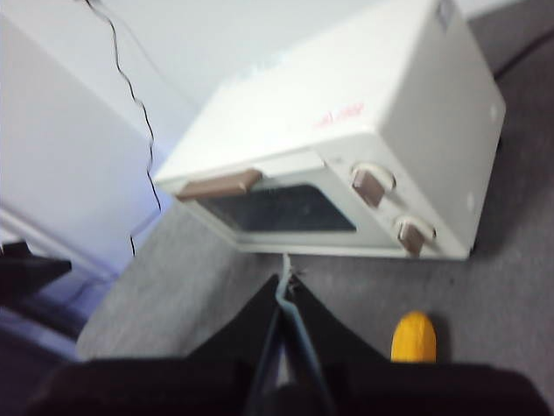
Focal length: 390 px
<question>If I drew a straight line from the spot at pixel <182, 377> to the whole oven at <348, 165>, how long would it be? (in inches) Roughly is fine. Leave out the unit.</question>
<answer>11</answer>
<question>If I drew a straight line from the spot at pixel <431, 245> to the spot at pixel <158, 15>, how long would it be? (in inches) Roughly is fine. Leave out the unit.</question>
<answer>33</answer>
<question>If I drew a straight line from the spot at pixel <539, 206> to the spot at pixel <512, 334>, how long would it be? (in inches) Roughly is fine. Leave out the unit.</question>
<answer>5</answer>
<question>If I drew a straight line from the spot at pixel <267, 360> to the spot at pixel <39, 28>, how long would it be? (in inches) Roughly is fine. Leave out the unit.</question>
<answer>48</answer>
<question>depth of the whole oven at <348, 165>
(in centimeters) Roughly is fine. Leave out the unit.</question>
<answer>32</answer>
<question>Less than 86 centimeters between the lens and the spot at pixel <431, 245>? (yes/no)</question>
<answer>yes</answer>
